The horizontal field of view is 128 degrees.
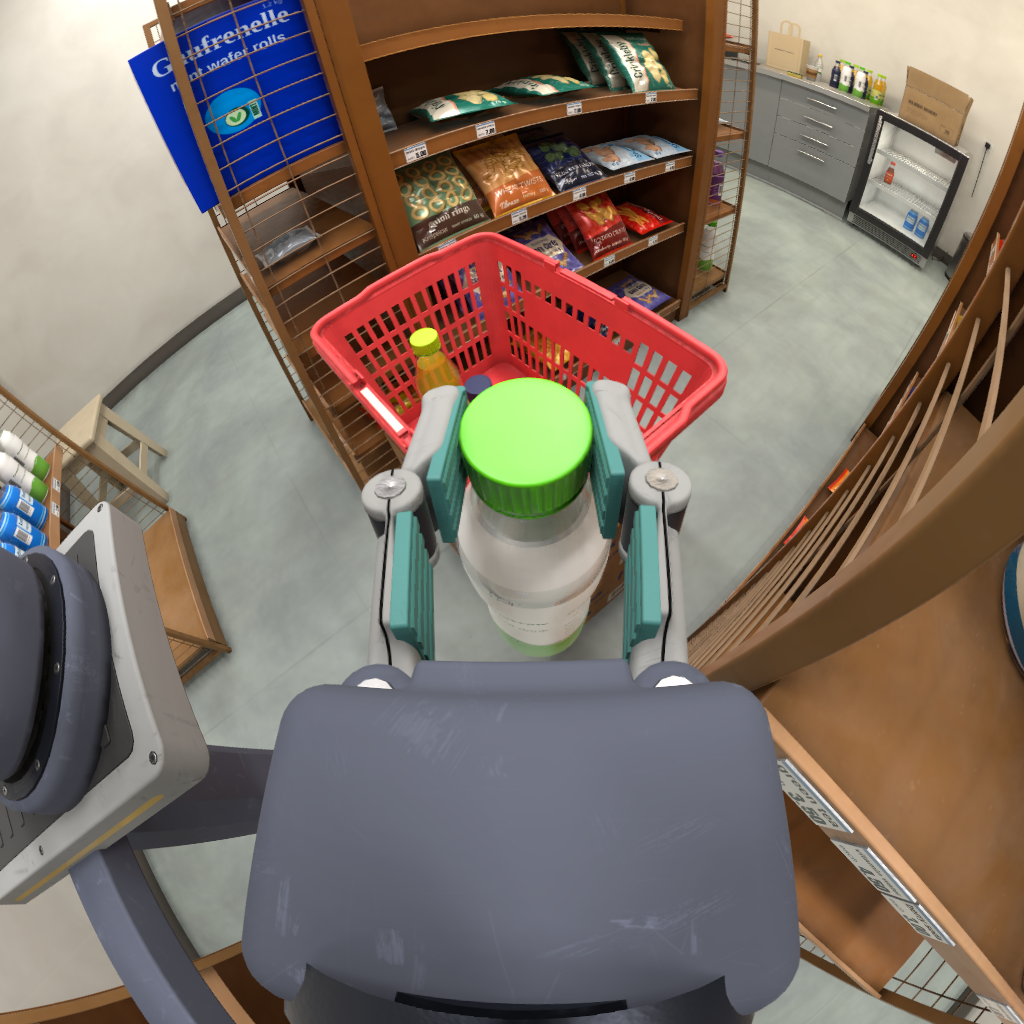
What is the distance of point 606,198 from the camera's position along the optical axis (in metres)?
1.09

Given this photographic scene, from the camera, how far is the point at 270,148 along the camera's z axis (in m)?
0.46

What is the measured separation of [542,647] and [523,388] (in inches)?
7.41

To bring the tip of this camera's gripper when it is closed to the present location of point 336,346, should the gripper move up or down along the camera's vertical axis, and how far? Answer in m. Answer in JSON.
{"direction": "up", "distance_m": 0.227}

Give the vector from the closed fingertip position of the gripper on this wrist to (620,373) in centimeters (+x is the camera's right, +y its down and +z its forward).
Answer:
(15.0, -17.6, 48.4)

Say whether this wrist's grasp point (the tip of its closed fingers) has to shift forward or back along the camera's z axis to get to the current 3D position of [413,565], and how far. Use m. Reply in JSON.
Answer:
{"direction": "back", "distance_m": 0.043}

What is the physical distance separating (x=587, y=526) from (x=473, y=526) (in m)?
0.04

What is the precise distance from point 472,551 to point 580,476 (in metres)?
0.06

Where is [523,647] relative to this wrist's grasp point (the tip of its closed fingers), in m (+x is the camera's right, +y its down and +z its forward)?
(0.003, 0.108, 0.149)

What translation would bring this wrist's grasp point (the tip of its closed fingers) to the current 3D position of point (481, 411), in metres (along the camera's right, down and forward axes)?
(-0.013, -0.008, -0.007)

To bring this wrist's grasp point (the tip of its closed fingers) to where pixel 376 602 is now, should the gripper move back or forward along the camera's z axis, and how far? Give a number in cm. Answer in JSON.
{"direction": "back", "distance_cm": 4.3}

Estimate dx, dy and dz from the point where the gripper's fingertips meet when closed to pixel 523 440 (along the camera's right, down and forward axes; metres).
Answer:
(-0.001, 0.002, -0.012)

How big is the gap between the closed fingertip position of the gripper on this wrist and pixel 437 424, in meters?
0.03

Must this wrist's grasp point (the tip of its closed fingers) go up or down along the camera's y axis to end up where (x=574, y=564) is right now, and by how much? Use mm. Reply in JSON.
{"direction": "down", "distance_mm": 40}

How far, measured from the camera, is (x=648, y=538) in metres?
0.09

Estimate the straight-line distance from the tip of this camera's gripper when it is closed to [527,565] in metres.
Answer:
0.04

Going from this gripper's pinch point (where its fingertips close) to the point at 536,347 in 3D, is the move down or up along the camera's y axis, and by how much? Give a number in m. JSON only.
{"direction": "up", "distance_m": 0.260}

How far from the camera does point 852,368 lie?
1411 millimetres

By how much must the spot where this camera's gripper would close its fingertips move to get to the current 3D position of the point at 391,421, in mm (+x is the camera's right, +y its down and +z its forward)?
(-136, -78, 347)

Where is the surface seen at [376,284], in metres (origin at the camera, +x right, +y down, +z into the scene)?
(-0.206, -0.347, 0.617)
